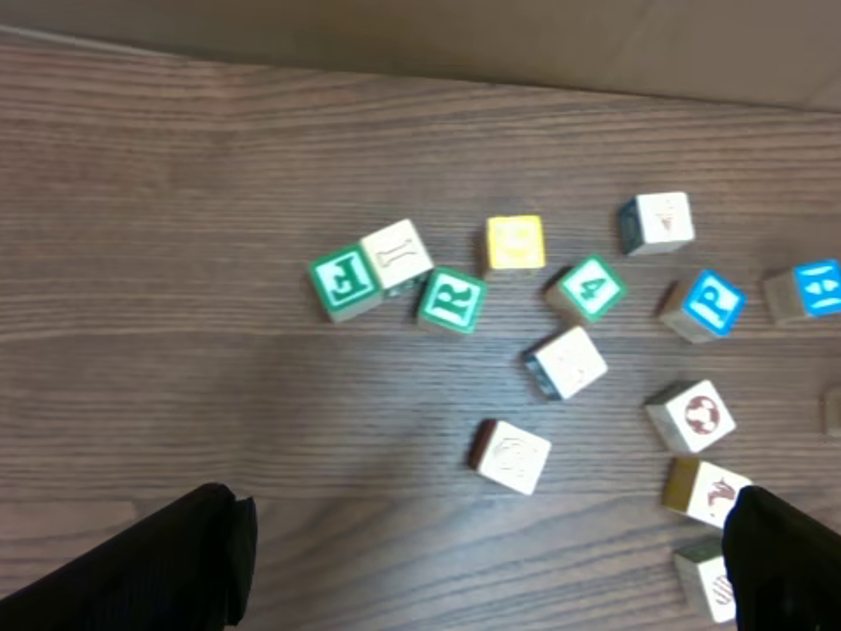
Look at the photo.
Q1. Q: how far are the fingertips from the white cube near [687, 411]?
A1. 24.5 centimetres.

Q2. Distance of the green-faced cube near [454, 297] from the gripper fingertips?
A2. About 21.2 centimetres from the green-faced cube near [454, 297].

Q3. Is the pointing axis of your fingers within 2 centimetres of the yellow cube near [515, 239]? (Y/N)
A3. N.

Q4. What is the forward (approach-axis) distance from the jaw tips to the yellow cube near [515, 239]?
A4. About 22.8 centimetres along the axis.

